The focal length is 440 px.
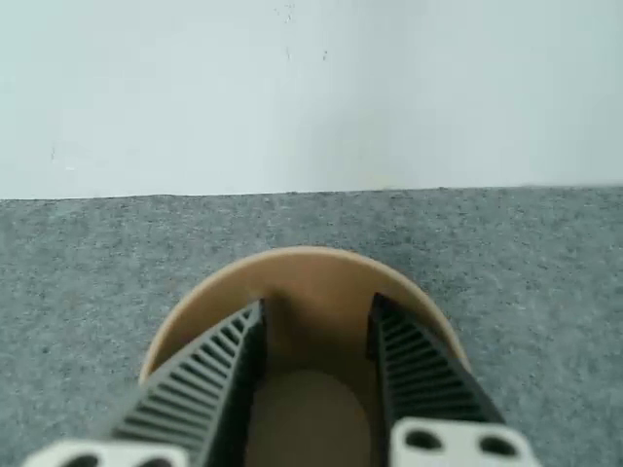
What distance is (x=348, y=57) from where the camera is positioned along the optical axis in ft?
0.84

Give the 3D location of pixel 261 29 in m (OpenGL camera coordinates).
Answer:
(-0.022, 0.109, -0.244)

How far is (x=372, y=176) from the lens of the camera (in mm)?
271

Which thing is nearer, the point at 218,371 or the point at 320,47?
the point at 218,371

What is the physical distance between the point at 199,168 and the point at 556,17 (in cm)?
22.3

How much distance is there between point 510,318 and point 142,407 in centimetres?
20.9

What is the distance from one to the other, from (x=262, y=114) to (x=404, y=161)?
90mm

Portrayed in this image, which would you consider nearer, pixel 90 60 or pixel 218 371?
pixel 218 371

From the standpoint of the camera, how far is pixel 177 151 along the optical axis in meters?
0.28

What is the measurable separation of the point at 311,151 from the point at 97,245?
0.15 metres

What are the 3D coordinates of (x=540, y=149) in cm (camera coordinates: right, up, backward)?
(14.4, 4.8, -26.8)

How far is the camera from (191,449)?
0.239 feet

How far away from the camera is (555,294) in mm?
242

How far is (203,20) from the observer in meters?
0.24

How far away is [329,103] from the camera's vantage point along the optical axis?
26.4 cm

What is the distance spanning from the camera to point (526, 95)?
0.27m

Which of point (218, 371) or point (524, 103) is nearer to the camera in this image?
point (218, 371)

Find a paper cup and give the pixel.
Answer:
(311, 277)
